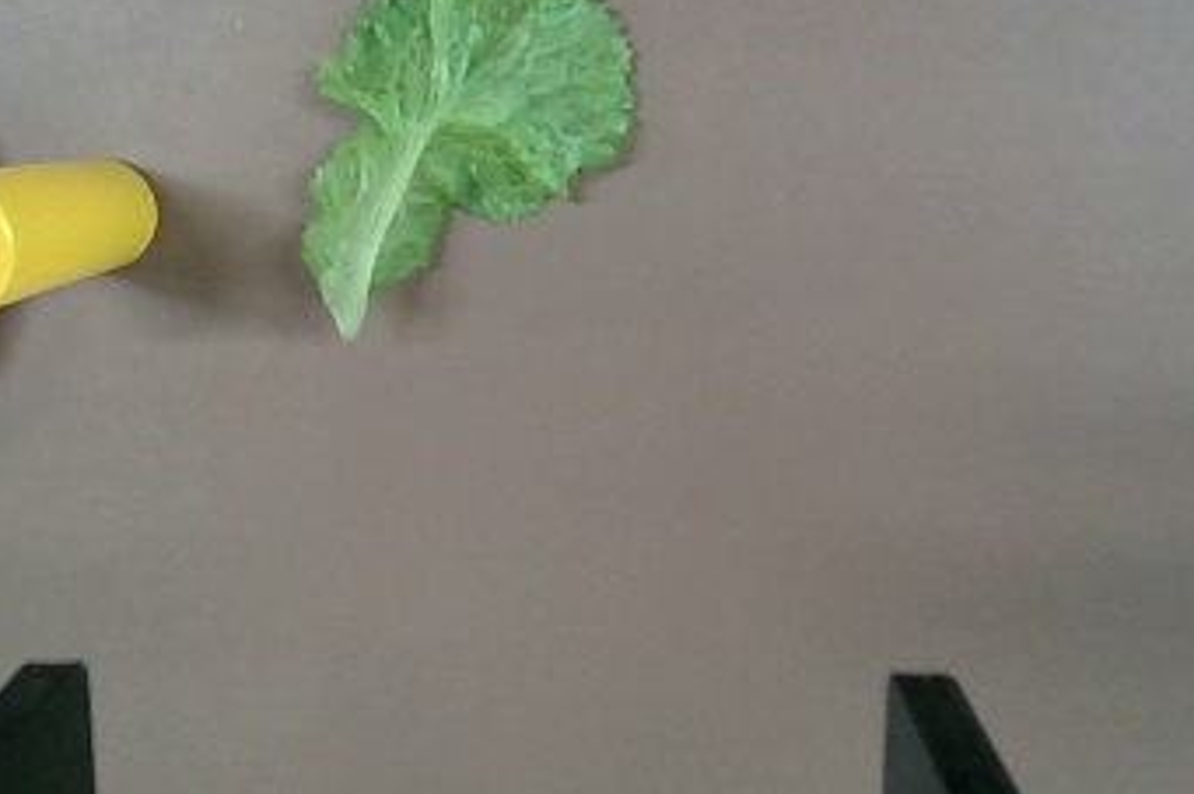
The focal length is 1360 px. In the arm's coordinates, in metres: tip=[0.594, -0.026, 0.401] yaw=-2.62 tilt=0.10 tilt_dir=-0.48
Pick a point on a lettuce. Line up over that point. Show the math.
Lettuce: at (470, 106)
Spot straight below the gripper: (606, 321)
Offset right in the image ≈ -0.053 m
Offset up in the image ≈ 0.089 m
Image right, in the arm's axes = (cos(yaw), sin(yaw)) = (cos(-2.62), sin(-2.62)) = (-0.867, -0.498)
Image up, in the arm's axes = (-sin(yaw), cos(yaw)) = (0.498, -0.867)
Move = offset right · image right + offset up · image up = -0.053 · (-0.867, -0.498) + 0.089 · (0.498, -0.867) = (0.090, -0.051) m
New position = tip + move = (0.594, -0.026) + (0.090, -0.051) = (0.684, -0.077) m
Distance to move = √(0.090² + (-0.051)²) = 0.103 m
Lined up to begin with (within 0.02 m)? 0.103 ≥ 0.02, so no
